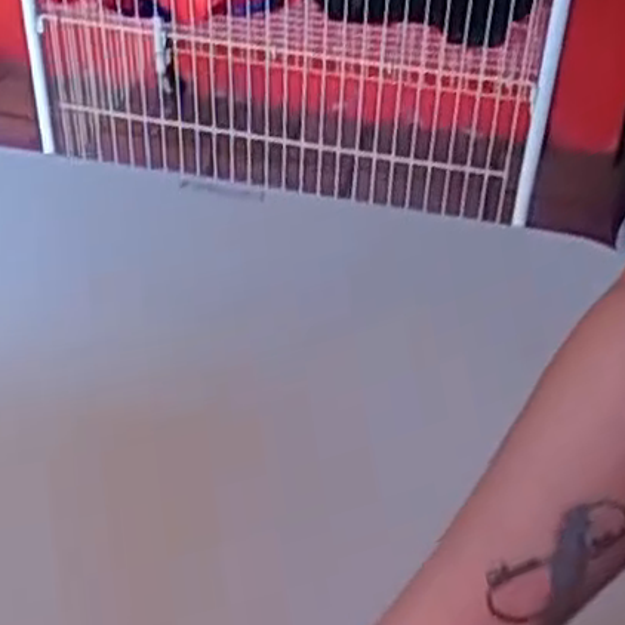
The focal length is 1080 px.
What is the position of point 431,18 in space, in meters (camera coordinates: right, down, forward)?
(0.187, -0.462, 1.685)

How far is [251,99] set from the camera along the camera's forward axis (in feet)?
6.58

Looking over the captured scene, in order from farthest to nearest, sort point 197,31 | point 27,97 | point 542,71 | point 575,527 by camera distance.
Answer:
point 27,97
point 197,31
point 542,71
point 575,527

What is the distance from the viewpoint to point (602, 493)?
0.44m

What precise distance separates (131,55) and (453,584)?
1.69 metres

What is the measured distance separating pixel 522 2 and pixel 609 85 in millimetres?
573

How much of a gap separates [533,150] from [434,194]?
0.18m

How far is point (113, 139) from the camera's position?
2285 mm

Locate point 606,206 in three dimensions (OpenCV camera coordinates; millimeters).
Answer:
(608, -219, 2227)

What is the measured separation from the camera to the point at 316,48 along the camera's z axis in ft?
5.89

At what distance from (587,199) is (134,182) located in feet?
4.67

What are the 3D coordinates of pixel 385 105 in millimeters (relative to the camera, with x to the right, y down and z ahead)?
(125, -353, 1835)

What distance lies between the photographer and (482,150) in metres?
1.80

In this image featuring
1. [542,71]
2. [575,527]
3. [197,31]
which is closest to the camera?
[575,527]

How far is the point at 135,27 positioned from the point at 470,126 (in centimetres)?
59.3

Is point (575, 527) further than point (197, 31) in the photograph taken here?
No

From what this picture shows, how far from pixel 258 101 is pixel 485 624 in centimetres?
167.6

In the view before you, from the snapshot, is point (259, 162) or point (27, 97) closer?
point (259, 162)

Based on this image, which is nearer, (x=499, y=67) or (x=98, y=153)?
(x=499, y=67)

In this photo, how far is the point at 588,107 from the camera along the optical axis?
2.10 m

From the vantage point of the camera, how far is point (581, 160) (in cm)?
214.9

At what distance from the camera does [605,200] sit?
221.7cm

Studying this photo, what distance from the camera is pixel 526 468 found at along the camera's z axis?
447mm
